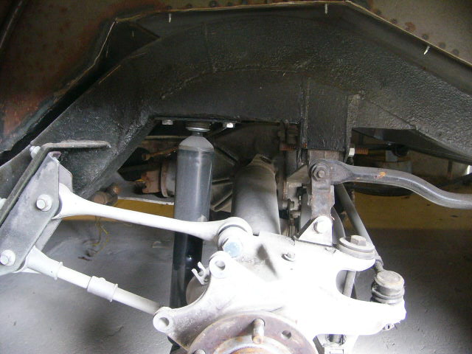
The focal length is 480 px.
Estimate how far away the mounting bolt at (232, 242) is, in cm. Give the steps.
Edges: (232, 227), (232, 257)
True size: about 3.7 cm
Apparent size = 257 - 227 = 30 px
Distance = focal length * true size / apparent size = 480 * 3.7 / 30 = 59.2 cm
